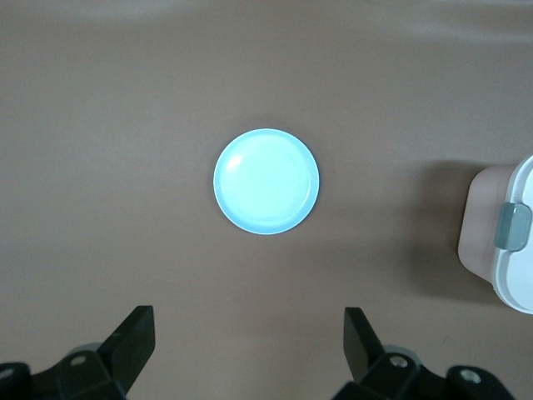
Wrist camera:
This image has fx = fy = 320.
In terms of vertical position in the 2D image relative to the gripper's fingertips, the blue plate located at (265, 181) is further up.
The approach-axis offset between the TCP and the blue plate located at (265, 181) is 42.5 cm.
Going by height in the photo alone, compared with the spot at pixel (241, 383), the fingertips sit higher.
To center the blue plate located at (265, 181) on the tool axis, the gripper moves 0.3 cm right and 6.5 cm up.
